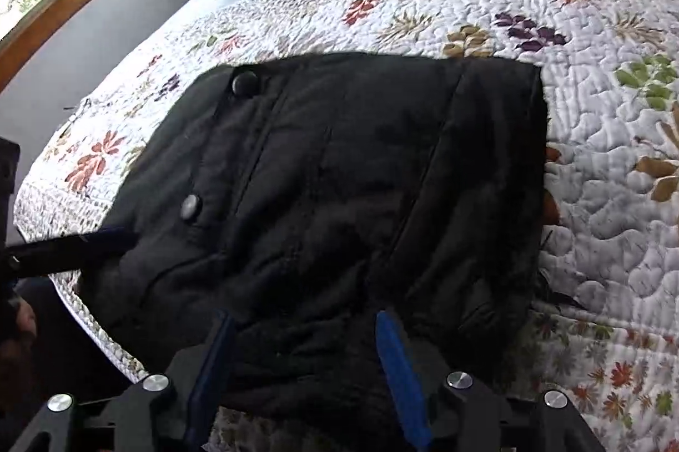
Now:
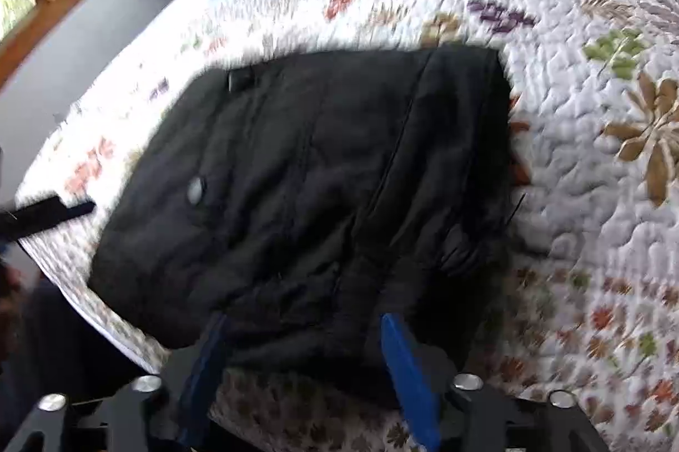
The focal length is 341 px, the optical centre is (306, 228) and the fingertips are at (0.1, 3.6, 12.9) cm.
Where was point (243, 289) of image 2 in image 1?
[243, 324]
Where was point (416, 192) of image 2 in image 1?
[439, 237]
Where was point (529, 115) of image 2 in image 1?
[560, 143]
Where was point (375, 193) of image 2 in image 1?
[393, 235]
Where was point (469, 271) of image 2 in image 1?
[490, 332]
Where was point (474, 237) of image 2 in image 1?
[498, 293]
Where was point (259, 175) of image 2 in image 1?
[260, 198]
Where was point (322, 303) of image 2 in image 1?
[328, 350]
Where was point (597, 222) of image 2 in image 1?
[625, 268]
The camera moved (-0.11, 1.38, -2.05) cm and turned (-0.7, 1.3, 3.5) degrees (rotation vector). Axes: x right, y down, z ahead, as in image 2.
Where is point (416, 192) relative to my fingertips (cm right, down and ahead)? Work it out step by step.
Same point in image 1: (439, 237)
Lens distortion: small
Without the rotation = (439, 237) rotated by (0.7, -1.3, -3.5) degrees = (430, 225)
Disparity in y = 225 - 192 = 33 px
Pixels from centre = 225 - 228 = -3 px
Depth = (focal length · move down - pixels from centre · move ahead) / disparity = (341 · 1.38 - (-3) · (-2.05)) / 33 = (470.58 - 6.15) / 33 = 464.43 / 33 = 14.1 cm
Right of the camera ≈ 4.8 cm
Down from the camera ≈ -1.6 cm
From the fingertips = (right, down, depth) - fingertips = (4.8, -1.6, 14.1) - (0.1, 3.6, 12.9) = (4.7, -5.2, 1.2) cm
Would the fingertips close on that exact spot? no
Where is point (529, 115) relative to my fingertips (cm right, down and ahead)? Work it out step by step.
Same point in image 1: (560, 143)
Lens distortion: too large to triangulate
Depth by eye ≈ 20.0 cm
Right of the camera ≈ 16.4 cm
Down from the camera ≈ -8.3 cm
From the fingertips = (right, down, depth) - fingertips = (16.4, -8.3, 20.0) - (0.1, 3.6, 12.9) = (16.3, -11.9, 7.1) cm
Would the fingertips close on that exact spot? no
